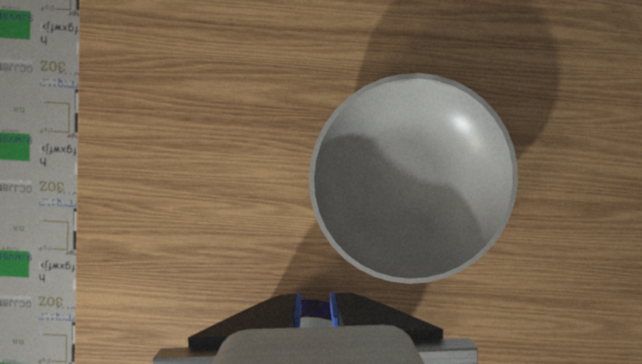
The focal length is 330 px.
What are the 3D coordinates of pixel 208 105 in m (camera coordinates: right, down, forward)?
(-0.073, -0.050, 0.215)

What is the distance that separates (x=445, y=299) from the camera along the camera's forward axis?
227 millimetres

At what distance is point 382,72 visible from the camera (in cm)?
21.6

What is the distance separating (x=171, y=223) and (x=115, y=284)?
0.056 m

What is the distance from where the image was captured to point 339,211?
20.8 cm

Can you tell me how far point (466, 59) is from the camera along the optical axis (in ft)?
0.711

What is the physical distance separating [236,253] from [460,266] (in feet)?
0.463

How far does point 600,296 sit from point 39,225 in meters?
1.333

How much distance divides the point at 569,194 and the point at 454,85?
118mm

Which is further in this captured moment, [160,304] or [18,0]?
[18,0]

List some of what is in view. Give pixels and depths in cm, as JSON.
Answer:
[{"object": "bowl", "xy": [413, 178], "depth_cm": 21.7}]

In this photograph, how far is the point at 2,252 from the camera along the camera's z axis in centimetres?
102.9

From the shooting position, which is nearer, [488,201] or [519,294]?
[488,201]

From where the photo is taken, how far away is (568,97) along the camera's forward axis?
22.0cm

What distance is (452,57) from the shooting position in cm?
21.6

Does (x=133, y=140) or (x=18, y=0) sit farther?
(x=18, y=0)

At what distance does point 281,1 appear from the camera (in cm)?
21.2

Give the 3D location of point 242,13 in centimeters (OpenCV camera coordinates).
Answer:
(-5.0, -10.8, 21.2)
